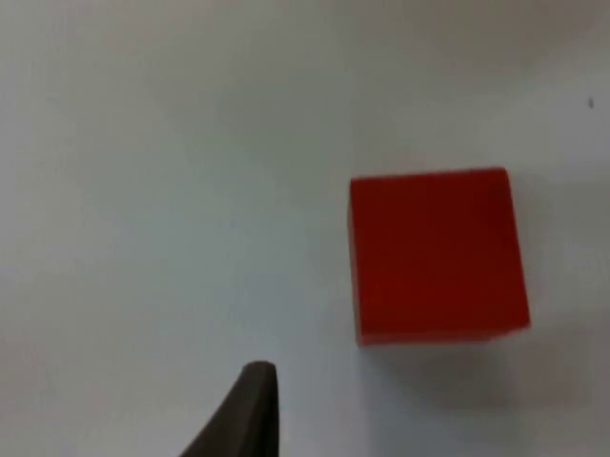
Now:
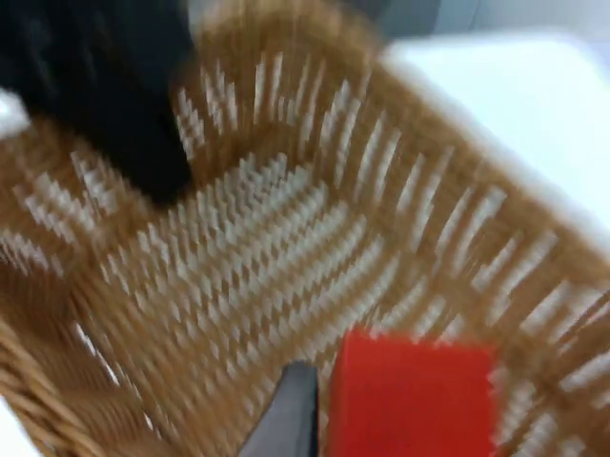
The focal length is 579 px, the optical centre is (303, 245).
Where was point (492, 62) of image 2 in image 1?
out of view
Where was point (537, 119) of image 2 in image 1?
out of view
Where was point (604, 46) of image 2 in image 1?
out of view
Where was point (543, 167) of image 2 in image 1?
out of view
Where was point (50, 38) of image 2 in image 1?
out of view
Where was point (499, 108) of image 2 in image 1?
out of view
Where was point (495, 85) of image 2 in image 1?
out of view
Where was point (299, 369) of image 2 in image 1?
on the gripper
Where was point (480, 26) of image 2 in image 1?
out of view
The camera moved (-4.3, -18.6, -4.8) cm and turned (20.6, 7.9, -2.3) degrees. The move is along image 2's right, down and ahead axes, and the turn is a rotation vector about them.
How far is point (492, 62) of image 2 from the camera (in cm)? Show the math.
Same point in image 1: out of view, so can't triangulate
Estimated depth ~ 57.5 cm
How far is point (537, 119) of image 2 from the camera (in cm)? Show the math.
Same point in image 1: out of view, so can't triangulate
Estimated depth ~ 53.7 cm
